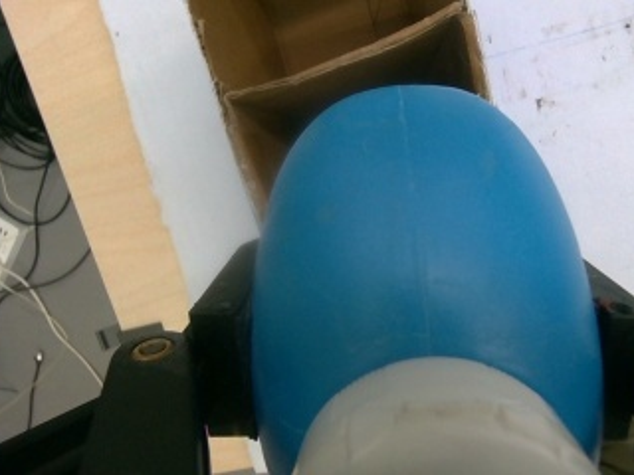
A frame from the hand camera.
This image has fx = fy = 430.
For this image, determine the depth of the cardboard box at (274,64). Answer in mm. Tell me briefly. Looking through the camera, the cardboard box at (274,64) is about 282 millimeters away.
